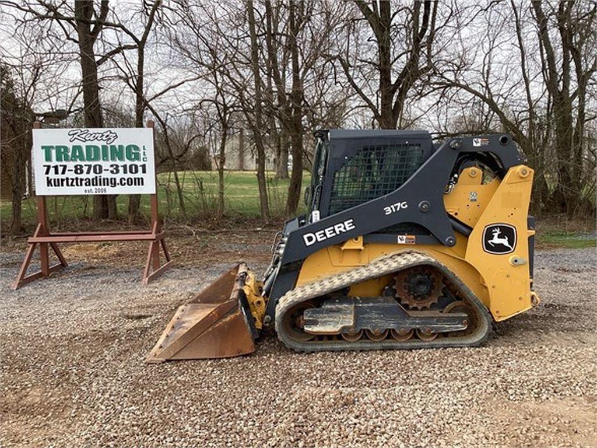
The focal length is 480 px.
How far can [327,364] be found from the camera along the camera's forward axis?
4004mm

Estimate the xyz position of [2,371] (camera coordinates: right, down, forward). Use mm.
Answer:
(-2527, 1260, 4098)

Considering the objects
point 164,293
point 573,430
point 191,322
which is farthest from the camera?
point 164,293

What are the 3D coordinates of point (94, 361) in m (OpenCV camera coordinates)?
(-1.79, 1.21, 4.23)

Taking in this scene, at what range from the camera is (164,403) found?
342cm

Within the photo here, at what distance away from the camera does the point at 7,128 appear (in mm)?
10430

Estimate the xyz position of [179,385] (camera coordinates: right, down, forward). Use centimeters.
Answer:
(-92, 124, 369)

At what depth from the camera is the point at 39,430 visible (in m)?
3.15

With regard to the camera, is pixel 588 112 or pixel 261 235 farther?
pixel 588 112

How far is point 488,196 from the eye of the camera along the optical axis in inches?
180

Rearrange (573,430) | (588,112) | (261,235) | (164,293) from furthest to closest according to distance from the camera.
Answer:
1. (588,112)
2. (261,235)
3. (164,293)
4. (573,430)

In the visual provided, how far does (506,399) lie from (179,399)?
232cm

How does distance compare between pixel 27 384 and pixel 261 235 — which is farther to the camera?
pixel 261 235

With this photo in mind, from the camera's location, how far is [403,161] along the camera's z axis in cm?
455

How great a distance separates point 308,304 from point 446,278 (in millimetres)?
1296

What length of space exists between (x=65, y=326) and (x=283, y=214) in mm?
8805

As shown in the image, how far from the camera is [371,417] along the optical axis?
3154 mm

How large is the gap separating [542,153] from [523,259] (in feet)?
36.7

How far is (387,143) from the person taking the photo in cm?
453

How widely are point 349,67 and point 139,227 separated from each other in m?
6.80

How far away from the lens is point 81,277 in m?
7.88

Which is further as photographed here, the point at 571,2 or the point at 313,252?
the point at 571,2

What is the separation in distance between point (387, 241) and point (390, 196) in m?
0.42
